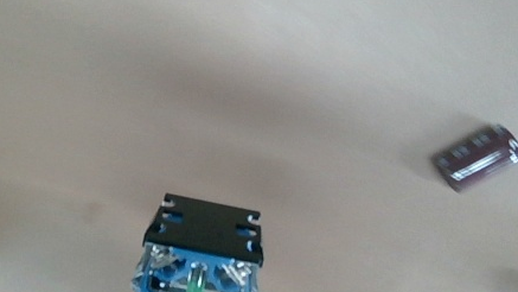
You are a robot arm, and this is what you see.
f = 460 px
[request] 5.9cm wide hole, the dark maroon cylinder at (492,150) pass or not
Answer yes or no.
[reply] Yes.
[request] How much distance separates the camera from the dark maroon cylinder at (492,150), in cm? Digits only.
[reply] 32.8
